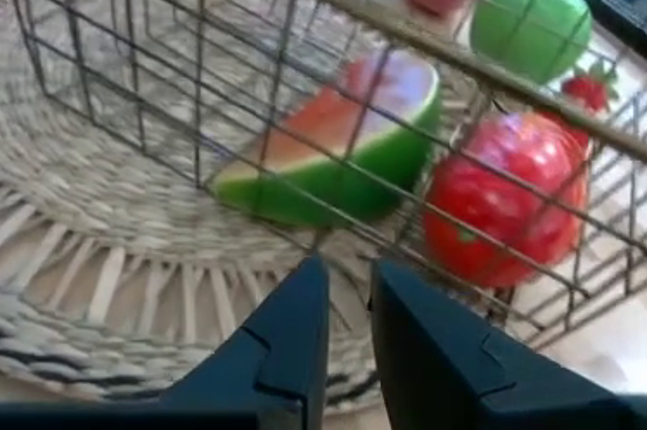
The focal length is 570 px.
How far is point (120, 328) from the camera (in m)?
0.202
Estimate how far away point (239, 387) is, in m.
0.061
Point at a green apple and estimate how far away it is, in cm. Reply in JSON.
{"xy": [531, 14], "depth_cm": 37.0}
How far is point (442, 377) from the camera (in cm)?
6.8
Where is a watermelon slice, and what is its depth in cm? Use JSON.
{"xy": [390, 152], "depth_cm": 25.2}
